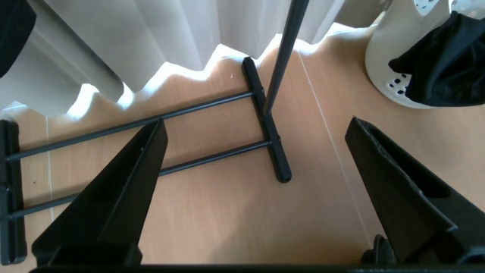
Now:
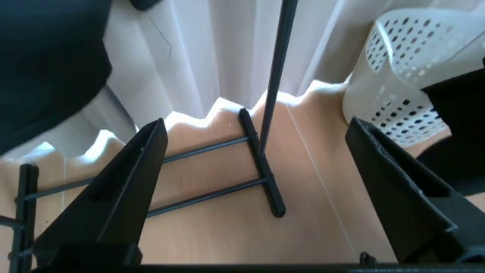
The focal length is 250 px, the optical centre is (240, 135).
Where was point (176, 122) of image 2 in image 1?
[171, 74]
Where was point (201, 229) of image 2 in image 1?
[200, 194]
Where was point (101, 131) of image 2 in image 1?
[83, 85]
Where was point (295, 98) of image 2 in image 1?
[310, 46]
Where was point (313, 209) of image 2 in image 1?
[322, 175]
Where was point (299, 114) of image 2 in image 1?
[313, 65]
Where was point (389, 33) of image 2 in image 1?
out of view
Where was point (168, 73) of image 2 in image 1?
[153, 12]
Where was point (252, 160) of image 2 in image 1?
[257, 119]
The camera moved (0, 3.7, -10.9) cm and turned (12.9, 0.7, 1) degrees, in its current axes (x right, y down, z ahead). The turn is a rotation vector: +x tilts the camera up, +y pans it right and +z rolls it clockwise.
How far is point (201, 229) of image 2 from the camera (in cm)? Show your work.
Same point in image 1: (200, 194)
Lens distortion: small
Corrected for the turn = (200, 194) rotated by (-12.9, -0.7, -1) degrees = (195, 259)
Parallax in y = 259 - 229 = 30 px
Pixels from centre = 259 - 135 = 124 px
Depth = (focal length * move down - pixels from centre * move ahead) / parallax = (250 * 3.7 - 124 * (-10.9)) / 30 = (925 - (-1351.6)) / 30 = 2276.6 / 30 = 75.9 cm
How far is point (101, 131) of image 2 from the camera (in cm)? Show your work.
Same point in image 1: (83, 85)
Lens distortion: small
Corrected for the turn = (83, 85) rotated by (-12.9, -0.7, -1) degrees = (81, 145)
Parallax in x = 81 - 101 = -20 px
Pixels from centre = 81 - 240 = -159 px
Depth = (focal length * move right - pixels from centre * move ahead) / parallax = (250 * 0 - (-159) * (-10.9)) / (-20) = (0 - 1733.1) / (-20) = -1733.1 / (-20) = 86.7 cm
